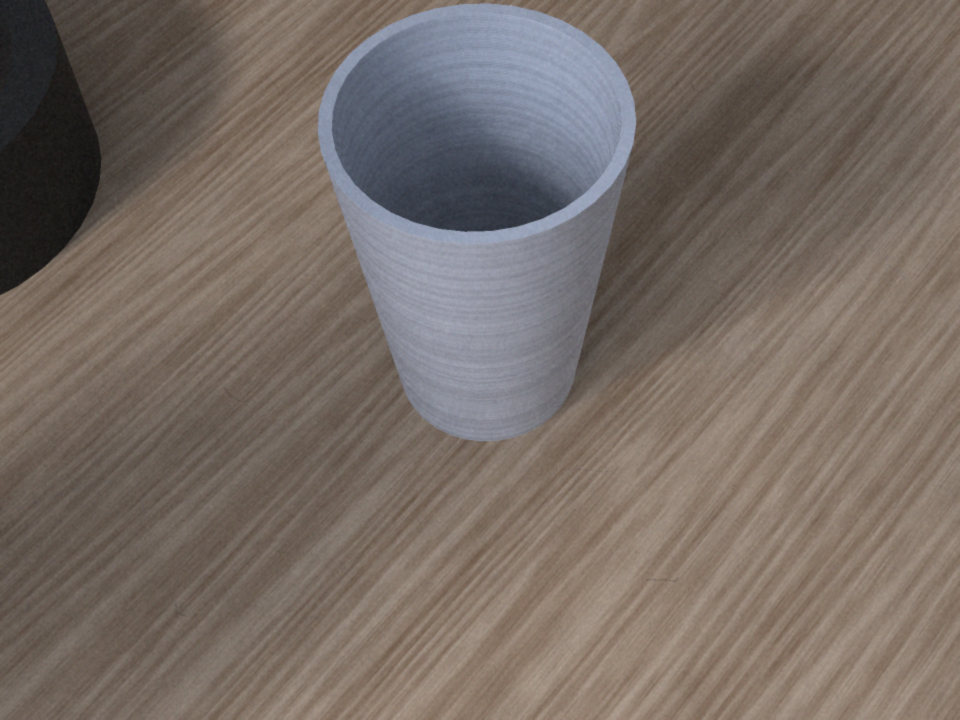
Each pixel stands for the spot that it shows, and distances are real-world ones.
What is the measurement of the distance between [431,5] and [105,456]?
0.607 ft

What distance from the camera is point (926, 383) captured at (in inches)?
15.11

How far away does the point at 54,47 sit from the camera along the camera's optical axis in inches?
15.48

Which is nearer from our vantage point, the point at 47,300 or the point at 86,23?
the point at 47,300

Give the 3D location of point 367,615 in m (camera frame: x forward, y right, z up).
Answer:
(0.353, -0.028, -0.063)

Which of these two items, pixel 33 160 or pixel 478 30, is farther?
pixel 33 160

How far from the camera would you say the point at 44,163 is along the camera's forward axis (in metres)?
0.392

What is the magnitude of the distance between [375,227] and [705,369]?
12.7cm

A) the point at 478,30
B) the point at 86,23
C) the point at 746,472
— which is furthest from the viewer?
the point at 86,23

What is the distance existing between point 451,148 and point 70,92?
121 millimetres

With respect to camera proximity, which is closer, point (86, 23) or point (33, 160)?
point (33, 160)

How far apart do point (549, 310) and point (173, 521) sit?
117mm

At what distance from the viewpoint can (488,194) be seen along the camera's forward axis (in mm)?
368

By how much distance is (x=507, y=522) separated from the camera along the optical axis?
365 millimetres

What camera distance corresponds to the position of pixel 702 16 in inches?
18.09

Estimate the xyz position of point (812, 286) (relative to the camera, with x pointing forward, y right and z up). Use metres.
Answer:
(0.402, 0.093, 0.021)

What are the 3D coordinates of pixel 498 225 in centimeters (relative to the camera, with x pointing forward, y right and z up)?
(37.7, 0.5, 3.5)

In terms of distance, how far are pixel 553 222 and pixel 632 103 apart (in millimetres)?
36

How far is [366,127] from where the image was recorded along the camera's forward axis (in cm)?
32.9

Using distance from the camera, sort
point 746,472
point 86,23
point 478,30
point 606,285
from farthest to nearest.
point 86,23 → point 606,285 → point 746,472 → point 478,30

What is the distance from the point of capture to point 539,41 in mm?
325

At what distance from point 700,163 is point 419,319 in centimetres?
13.8

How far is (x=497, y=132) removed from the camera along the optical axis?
0.351 m
